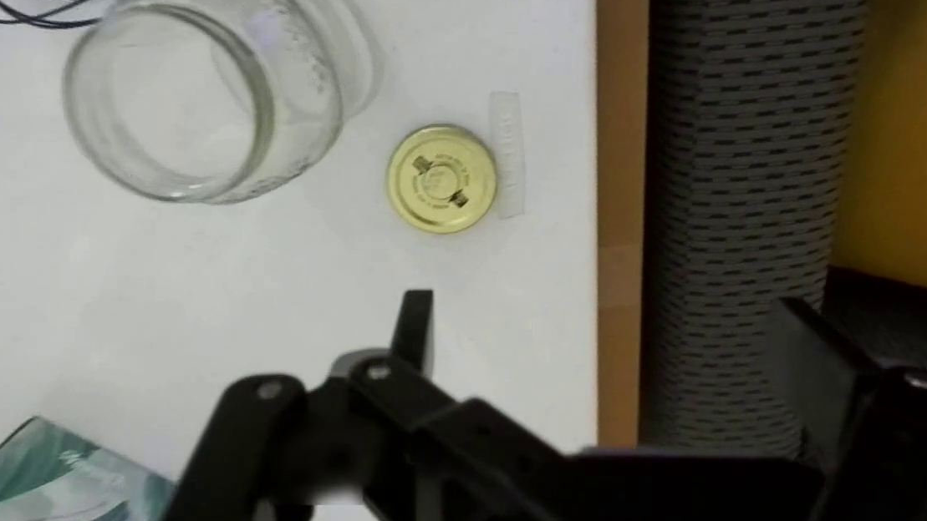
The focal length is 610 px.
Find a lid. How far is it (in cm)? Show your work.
Pixel: (441, 180)
Opposite edges: (408, 135), (475, 222)
Size in pixels = sqrt((475 - 408)^2 + (222 - 135)^2) = 110 px
True size ≈ 6.5 cm
Depth = focal length * true size / size in pixels = 610 * 6.5 / 110 = 36.0 cm
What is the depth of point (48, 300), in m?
0.40
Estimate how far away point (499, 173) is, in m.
0.37
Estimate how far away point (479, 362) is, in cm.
42.2
